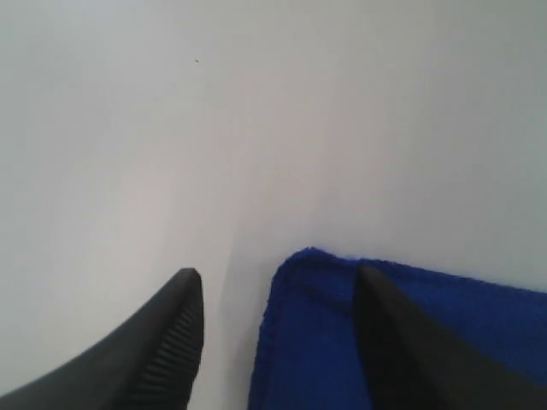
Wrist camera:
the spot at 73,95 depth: 0.172 m
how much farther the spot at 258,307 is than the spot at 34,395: 0.096 m
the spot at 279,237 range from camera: 0.163 m
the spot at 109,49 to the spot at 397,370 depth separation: 0.092 m
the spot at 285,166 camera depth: 0.169 m
